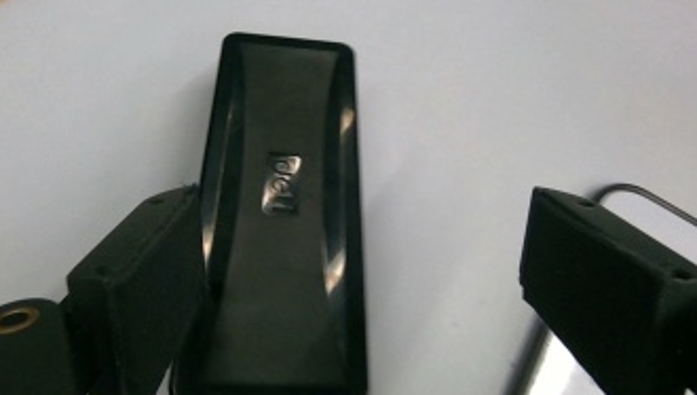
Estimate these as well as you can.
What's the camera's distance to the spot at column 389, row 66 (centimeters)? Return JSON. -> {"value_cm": 20.9}
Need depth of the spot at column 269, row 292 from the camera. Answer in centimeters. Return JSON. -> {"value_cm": 12.3}
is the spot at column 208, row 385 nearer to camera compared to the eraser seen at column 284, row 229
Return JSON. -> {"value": true}
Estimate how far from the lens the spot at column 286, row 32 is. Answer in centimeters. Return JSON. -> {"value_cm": 20.8}
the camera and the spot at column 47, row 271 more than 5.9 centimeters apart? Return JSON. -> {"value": true}
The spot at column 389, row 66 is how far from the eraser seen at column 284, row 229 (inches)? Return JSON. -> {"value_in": 4.3}
